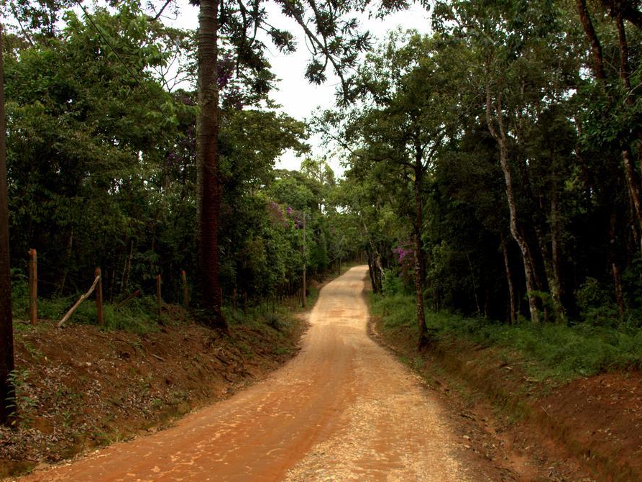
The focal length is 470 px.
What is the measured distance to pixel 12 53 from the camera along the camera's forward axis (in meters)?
13.2

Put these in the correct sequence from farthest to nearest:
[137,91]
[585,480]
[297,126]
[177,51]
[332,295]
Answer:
[332,295] > [297,126] > [177,51] > [137,91] > [585,480]

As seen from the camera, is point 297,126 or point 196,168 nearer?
point 196,168

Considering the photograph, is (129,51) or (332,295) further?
(332,295)

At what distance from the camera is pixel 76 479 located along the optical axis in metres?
5.28

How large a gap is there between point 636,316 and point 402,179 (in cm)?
1085

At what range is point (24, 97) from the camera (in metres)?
11.3

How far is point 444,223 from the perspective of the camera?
62.8 ft

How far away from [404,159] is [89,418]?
1436 cm

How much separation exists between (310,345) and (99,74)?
1327 cm

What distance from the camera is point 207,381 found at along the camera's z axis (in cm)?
1110

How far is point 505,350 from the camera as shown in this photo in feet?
40.2

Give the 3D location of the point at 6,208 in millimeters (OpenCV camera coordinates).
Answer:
(-4119, -428, 6329)

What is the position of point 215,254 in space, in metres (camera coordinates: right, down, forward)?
(-3.29, 0.42, 14.87)

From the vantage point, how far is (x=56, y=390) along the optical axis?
279 inches

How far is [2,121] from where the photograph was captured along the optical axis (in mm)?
6247

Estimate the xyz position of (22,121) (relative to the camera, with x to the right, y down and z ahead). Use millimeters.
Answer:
(-6001, -2409, 9723)

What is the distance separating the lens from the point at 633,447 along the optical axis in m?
5.88

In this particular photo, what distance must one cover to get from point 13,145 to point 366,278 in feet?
181

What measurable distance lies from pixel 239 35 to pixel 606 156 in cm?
1223

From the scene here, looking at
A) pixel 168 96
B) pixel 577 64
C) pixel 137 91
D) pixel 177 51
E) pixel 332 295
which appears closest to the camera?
pixel 168 96

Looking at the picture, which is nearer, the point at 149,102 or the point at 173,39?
the point at 149,102

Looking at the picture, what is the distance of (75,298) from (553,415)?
10093mm
